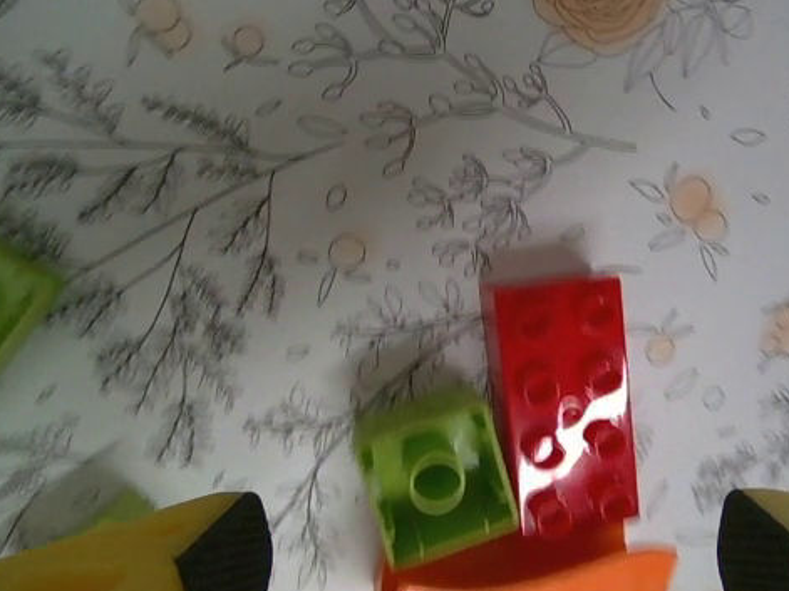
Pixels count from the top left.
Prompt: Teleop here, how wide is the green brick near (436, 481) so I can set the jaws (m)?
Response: 0.032 m

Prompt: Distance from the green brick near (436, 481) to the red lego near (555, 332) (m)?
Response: 0.045 m

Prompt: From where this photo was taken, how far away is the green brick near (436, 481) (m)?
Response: 0.153 m

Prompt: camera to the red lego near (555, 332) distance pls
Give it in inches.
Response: 6.1 in

